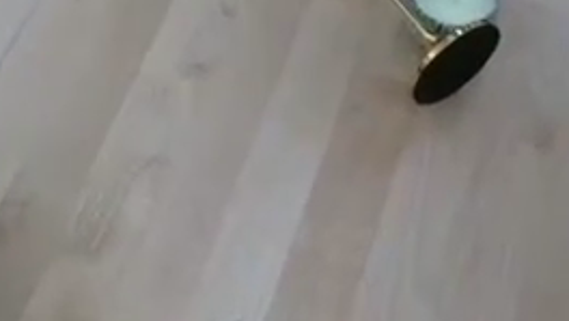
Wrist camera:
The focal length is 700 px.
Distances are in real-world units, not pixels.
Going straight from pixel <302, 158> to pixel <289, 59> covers 0.077m.
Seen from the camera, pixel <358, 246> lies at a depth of 0.429m.
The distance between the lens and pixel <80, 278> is 0.424m.
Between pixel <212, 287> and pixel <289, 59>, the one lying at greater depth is pixel <289, 59>.
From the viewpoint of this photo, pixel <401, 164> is 0.454m away.
